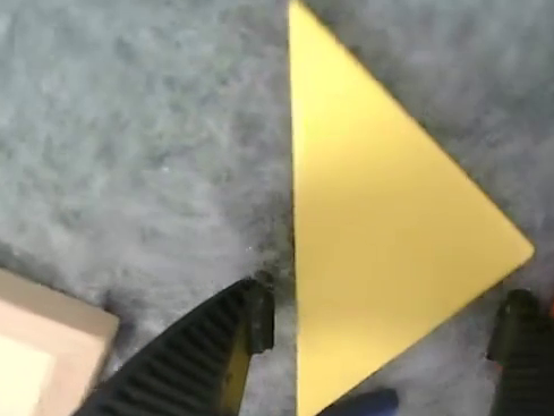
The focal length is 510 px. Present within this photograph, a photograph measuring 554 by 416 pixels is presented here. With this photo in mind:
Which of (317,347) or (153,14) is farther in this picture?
(317,347)

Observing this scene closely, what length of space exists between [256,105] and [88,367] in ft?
0.234

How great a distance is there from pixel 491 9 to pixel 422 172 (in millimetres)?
32

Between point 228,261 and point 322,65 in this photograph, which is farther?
point 228,261

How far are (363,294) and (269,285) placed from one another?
0.89 inches

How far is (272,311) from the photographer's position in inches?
4.51

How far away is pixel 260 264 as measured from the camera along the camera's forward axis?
0.118m

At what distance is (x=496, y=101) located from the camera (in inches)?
3.90

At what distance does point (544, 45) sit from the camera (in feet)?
0.308

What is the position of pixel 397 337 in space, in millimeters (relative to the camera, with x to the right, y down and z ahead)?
(27, 29, 113)

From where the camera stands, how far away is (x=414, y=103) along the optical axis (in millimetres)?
100

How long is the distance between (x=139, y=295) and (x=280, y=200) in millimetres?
42

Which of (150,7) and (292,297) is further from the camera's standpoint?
(292,297)

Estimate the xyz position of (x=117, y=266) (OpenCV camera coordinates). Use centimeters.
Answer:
(-3.7, 1.4, 12.1)

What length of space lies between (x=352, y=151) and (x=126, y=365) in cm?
5.6

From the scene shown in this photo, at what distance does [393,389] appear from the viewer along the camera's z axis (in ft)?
0.430

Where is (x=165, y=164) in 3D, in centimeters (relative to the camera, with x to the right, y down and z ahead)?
(-2.3, -0.9, 10.9)

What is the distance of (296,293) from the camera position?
0.370 ft

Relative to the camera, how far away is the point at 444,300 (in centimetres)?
10.8

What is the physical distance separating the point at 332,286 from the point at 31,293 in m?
0.067

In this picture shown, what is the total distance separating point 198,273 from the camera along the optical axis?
120mm
